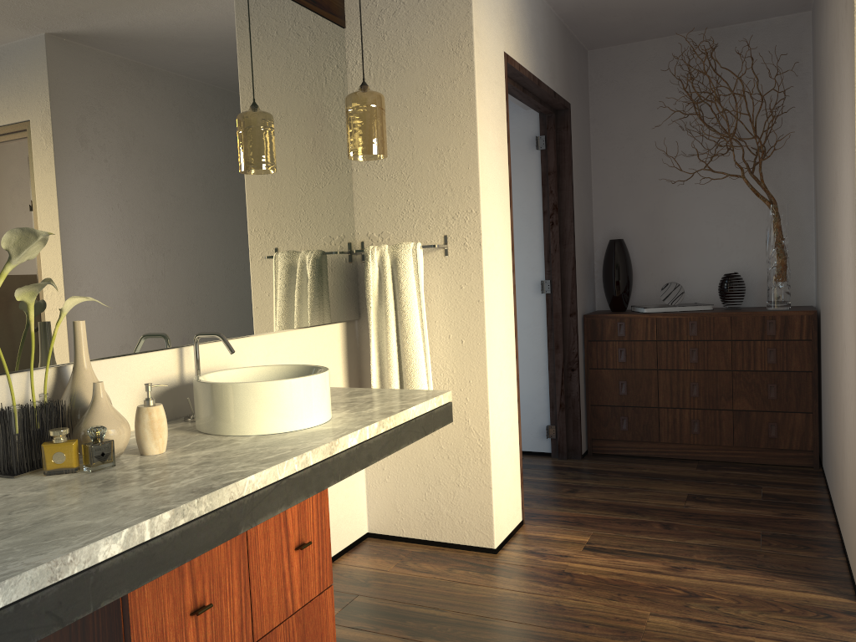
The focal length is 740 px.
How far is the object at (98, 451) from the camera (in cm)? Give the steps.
Edges: (98, 425), (98, 468)
Real span ≈ 8.8 cm
Span in the image = 468 − 425 = 43 px
Depth = focal length × real span ÷ span in the image = 740 × 8.8 ÷ 43 = 151.4 cm
